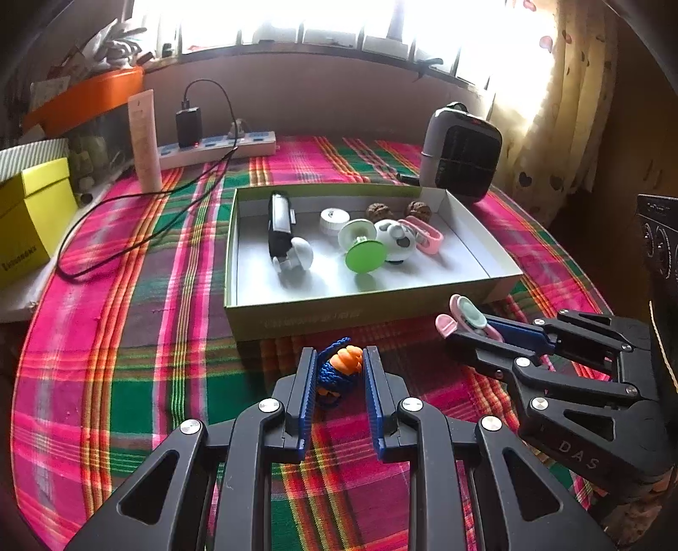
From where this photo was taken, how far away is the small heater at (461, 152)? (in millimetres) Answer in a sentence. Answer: Relative to the camera, the small heater at (461, 152) sits at a depth of 284 millimeters.
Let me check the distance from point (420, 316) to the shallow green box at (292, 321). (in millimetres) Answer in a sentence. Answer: Going straight from point (420, 316) to the shallow green box at (292, 321) covers 97 millimeters.
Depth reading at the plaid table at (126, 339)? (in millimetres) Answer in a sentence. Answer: From the viewpoint of this photo, the plaid table at (126, 339) is 141 millimeters away.
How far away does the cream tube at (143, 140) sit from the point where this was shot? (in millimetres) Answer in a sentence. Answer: The estimated depth of the cream tube at (143, 140) from the camera is 219 millimeters.
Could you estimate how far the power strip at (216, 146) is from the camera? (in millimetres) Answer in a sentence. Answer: The power strip at (216, 146) is at a depth of 344 millimeters.
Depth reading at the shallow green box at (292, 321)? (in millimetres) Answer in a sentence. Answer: The shallow green box at (292, 321) lies at roughly 153 millimeters from the camera.
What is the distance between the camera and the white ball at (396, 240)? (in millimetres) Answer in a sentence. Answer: The camera sees the white ball at (396, 240) at a depth of 220 millimeters.
